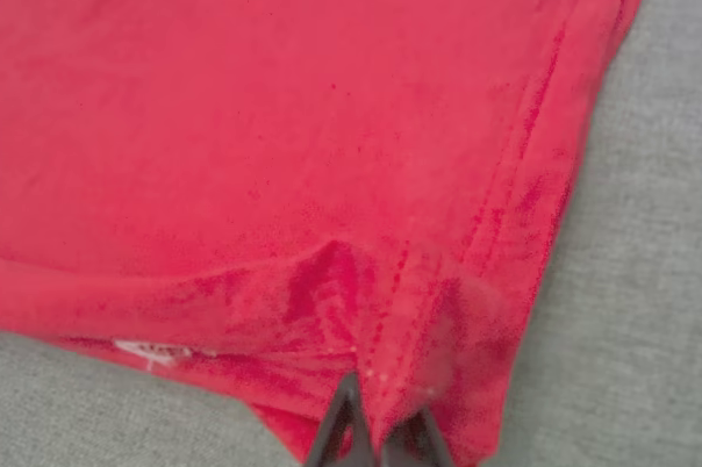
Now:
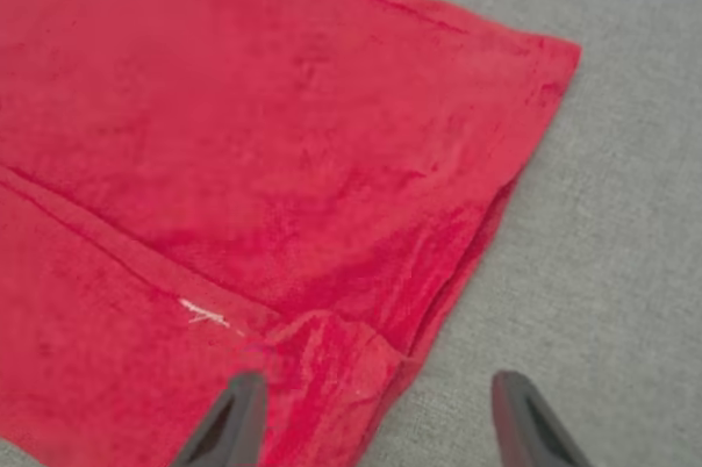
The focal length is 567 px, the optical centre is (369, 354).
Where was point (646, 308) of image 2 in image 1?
out of view
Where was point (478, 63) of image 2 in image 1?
out of view
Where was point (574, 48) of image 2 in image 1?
out of view
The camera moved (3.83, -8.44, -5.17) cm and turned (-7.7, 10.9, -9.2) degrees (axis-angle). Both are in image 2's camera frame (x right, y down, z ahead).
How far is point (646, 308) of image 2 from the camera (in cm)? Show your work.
Match in image 1: out of view, so can't triangulate
Depth by eye ≈ 21.3 cm
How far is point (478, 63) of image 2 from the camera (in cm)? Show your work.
Match in image 1: out of view, so can't triangulate
Depth by eye ≈ 23.4 cm
